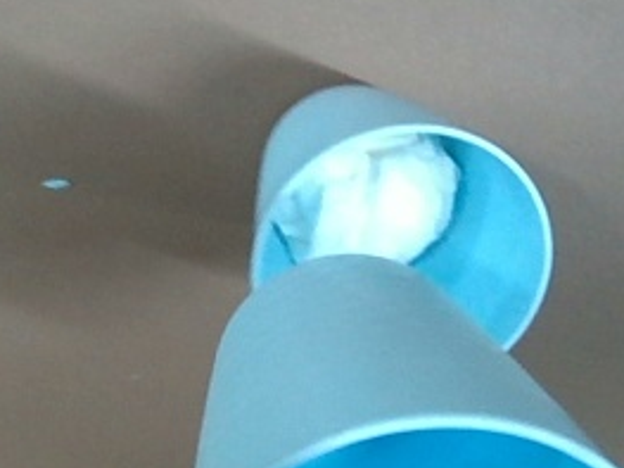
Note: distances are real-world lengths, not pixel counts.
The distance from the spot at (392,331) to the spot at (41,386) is 19.9 centimeters.
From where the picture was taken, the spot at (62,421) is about 32.8 centimeters away.
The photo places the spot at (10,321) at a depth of 31.0 centimeters.
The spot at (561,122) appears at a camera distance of 30.8 centimeters.
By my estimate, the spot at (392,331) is 16.0 centimeters from the camera.
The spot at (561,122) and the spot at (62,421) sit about 20.2 centimeters from each other.
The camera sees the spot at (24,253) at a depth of 30.1 centimeters.
